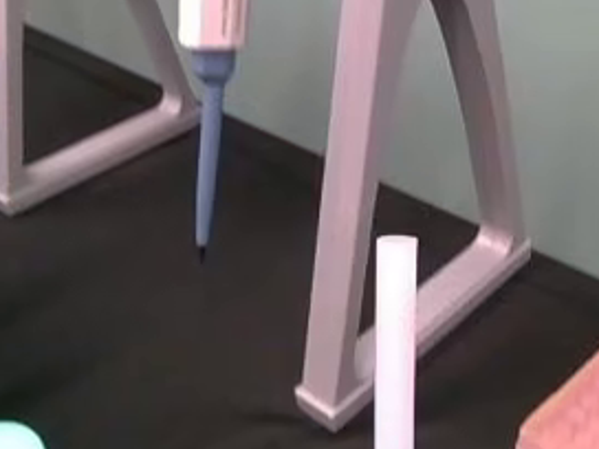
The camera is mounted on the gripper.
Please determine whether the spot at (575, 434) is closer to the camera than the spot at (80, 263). Yep.
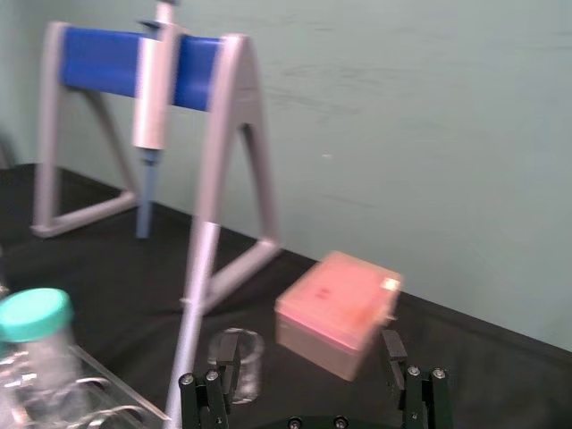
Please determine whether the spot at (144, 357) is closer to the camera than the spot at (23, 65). Yep.
